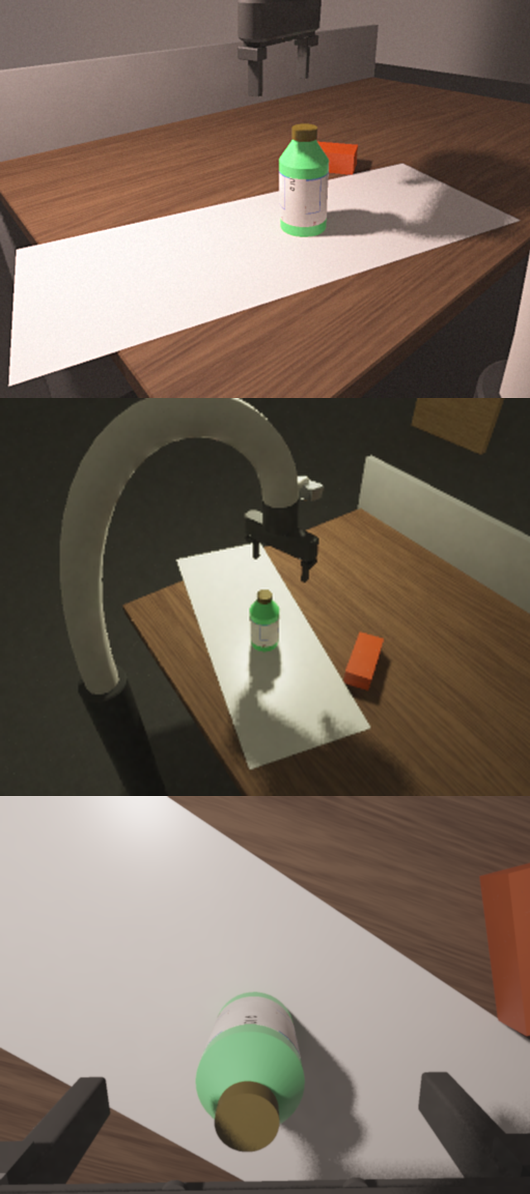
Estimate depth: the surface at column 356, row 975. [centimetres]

roughly 30.5 cm

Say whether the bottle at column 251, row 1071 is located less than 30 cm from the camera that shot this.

yes

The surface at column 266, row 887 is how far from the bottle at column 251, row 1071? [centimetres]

roughly 14.5 cm

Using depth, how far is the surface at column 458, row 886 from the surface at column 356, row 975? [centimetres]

roughly 9.5 cm

